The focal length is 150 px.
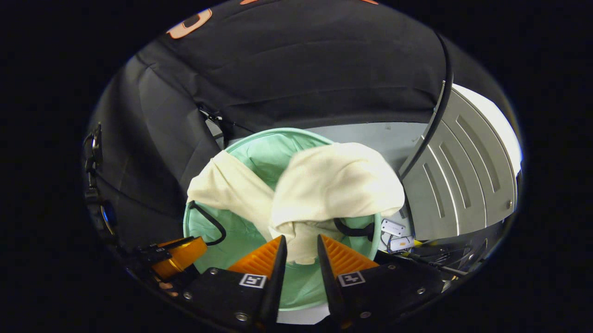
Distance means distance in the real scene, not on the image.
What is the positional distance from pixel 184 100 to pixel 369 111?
119.5cm

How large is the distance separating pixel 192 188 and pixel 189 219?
8.9cm

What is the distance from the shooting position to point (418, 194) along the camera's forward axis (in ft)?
1.617

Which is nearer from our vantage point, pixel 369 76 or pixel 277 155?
pixel 277 155

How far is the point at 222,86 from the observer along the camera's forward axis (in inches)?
26.37

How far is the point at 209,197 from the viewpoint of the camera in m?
0.288

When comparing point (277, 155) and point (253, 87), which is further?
point (253, 87)

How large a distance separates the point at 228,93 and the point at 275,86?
30.5cm

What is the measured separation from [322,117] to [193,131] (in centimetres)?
84.1

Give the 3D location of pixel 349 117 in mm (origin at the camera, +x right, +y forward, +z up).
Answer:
(345, 904, 408)

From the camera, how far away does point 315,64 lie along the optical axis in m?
0.570

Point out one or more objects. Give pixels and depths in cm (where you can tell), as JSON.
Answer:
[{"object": "floor", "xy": [370, 136], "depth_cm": 86.2}, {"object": "ribbed panel", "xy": [463, 175]}, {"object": "wall", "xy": [301, 78], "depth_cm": 66.5}]

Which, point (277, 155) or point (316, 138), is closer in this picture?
point (316, 138)

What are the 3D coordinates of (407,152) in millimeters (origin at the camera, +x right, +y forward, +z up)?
(707, 761, 127)

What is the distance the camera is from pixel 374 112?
0.851 m

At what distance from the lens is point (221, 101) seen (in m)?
0.776

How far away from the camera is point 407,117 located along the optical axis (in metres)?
0.806

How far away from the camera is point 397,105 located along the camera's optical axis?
2.474 ft
